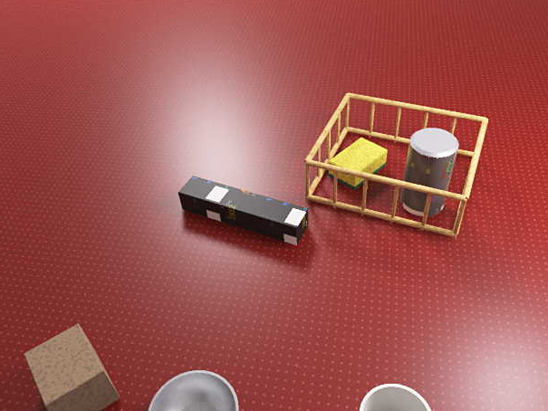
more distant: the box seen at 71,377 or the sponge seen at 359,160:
sponge
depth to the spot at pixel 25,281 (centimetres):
71.1
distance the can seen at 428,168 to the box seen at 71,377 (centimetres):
51.6
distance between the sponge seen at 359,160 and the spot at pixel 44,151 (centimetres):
58.0
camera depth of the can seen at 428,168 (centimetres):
68.9
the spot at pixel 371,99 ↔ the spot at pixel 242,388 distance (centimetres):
52.6
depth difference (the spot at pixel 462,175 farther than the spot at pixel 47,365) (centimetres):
28.0
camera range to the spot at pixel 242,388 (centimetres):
57.5
